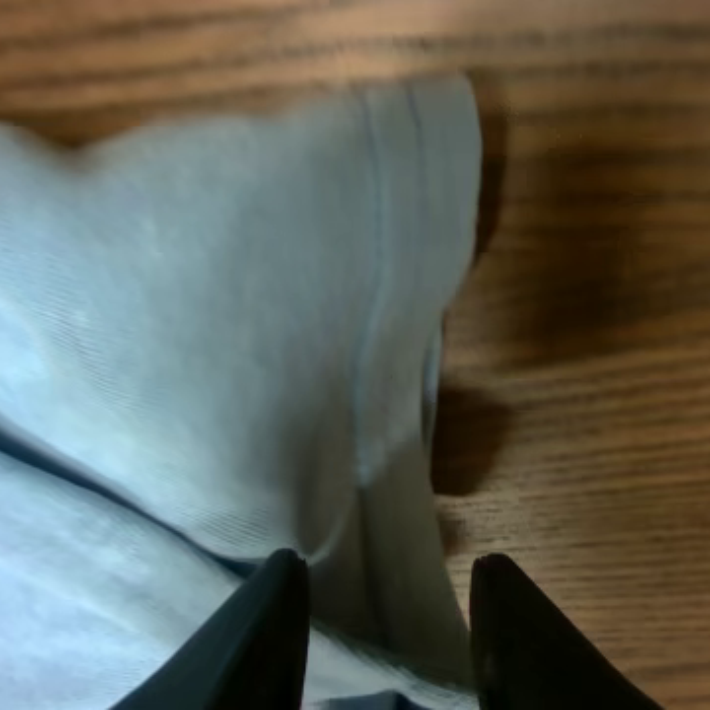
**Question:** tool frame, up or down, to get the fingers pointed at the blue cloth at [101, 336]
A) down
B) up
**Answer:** B)

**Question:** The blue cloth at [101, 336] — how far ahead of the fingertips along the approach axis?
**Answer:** 2.3 cm

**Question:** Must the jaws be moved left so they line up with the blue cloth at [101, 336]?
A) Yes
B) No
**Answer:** A)

